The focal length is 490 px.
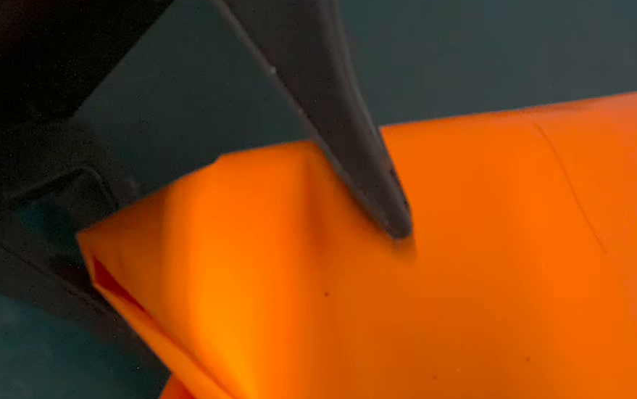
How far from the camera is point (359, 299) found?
0.106 m

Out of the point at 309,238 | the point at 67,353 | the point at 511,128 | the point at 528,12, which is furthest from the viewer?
the point at 528,12

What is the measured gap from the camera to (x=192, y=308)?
0.284ft

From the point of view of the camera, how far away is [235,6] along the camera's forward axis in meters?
0.077

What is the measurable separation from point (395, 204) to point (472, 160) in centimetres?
4.9

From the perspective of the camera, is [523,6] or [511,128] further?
[523,6]

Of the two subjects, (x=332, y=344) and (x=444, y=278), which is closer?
(x=332, y=344)

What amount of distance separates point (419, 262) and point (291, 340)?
42 millimetres

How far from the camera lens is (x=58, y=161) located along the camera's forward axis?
12.2 centimetres

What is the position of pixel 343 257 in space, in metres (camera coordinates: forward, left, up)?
(0.108, -0.005, -0.012)

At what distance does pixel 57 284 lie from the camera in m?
0.098

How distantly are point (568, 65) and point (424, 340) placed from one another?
29.8 cm

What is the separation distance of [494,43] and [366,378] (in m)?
0.270

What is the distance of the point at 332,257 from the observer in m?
0.106

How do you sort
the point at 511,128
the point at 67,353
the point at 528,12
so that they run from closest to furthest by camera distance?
1. the point at 67,353
2. the point at 511,128
3. the point at 528,12

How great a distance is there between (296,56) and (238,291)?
0.130 feet

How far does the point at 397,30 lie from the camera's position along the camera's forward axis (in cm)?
28.3

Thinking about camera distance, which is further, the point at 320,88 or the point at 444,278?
the point at 444,278

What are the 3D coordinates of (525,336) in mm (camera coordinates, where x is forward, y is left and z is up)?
(132, -52, -34)

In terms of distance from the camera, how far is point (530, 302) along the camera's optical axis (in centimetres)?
13.8

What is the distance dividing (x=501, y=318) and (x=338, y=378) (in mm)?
54

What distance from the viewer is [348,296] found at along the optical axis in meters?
0.104

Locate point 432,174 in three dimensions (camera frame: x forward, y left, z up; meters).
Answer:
(0.137, -0.028, 0.005)
